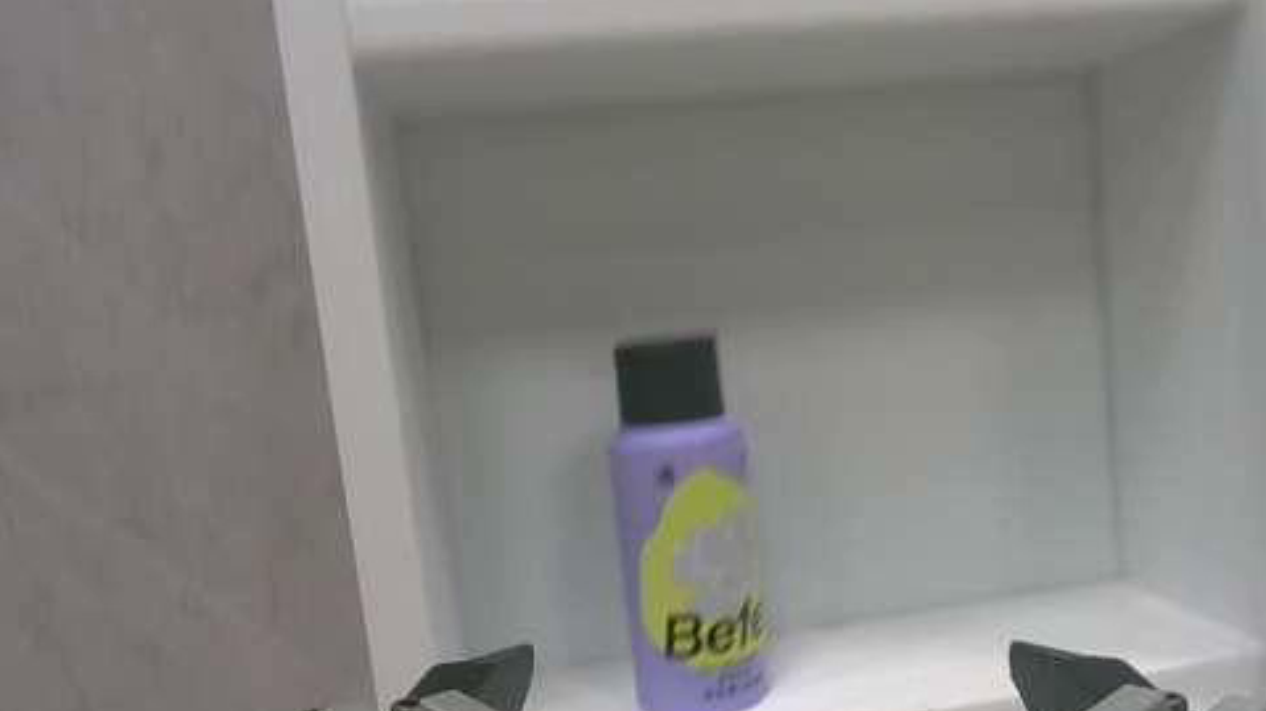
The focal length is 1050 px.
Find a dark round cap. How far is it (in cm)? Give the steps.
Pixel: (667, 374)
Endpoints: (619, 385), (717, 374)
Size in pixels = sqrt((717 - 619)^2 + (385 - 374)^2) = 99 px
Real size ≈ 3.1 cm
Depth = focal length * real size / size in pixels = 1050 * 3.1 / 99 = 32.9 cm
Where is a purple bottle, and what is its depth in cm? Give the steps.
Pixel: (677, 453)
Endpoints: (618, 535), (755, 520)
Size in pixels = sqrt((755 - 618)^2 + (535 - 520)^2) = 138 px
Real size ≈ 4.5 cm
Depth = focal length * real size / size in pixels = 1050 * 4.5 / 138 = 34.2 cm
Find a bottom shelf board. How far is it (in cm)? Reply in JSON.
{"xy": [907, 683], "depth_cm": 35.2}
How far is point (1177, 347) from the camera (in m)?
0.37
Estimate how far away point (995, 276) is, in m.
0.41
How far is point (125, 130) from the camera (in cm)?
33.9
